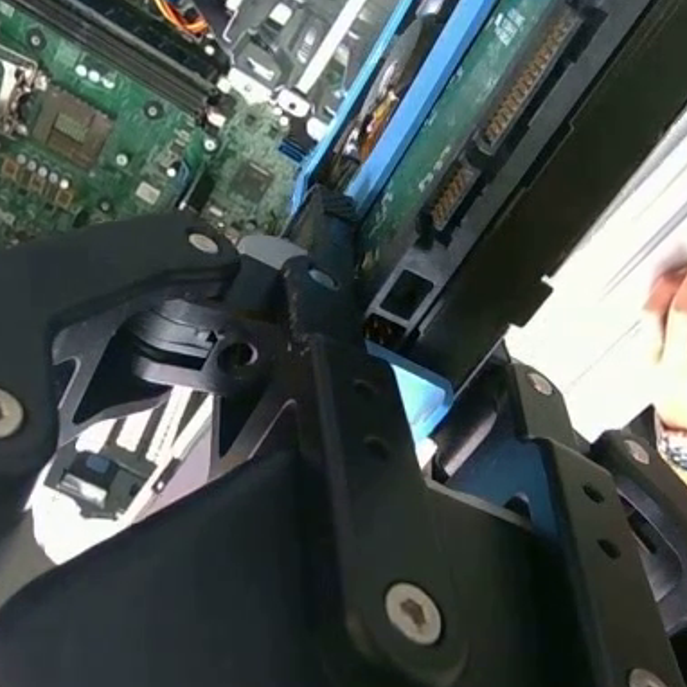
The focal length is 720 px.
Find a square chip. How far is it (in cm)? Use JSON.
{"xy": [72, 128], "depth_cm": 43.2}
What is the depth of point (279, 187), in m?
0.446
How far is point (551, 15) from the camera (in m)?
0.099
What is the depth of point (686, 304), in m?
0.444
